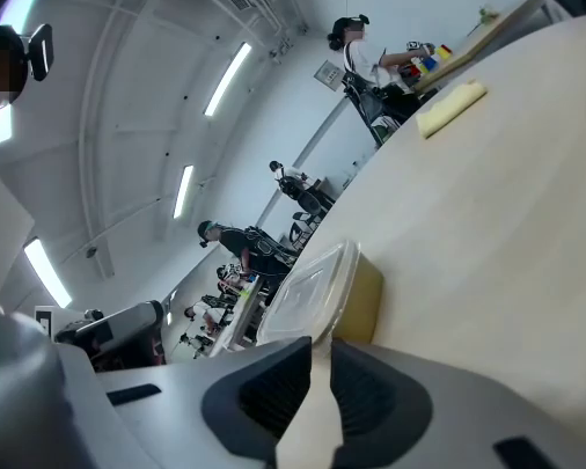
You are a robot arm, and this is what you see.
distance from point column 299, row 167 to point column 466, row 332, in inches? 163.4 inches
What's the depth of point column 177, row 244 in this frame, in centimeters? 441.9 centimeters
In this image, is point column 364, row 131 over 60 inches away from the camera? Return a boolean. true
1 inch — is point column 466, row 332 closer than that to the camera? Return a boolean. false
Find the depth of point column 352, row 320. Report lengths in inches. 5.0 inches
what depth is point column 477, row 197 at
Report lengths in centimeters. 9.9 centimeters
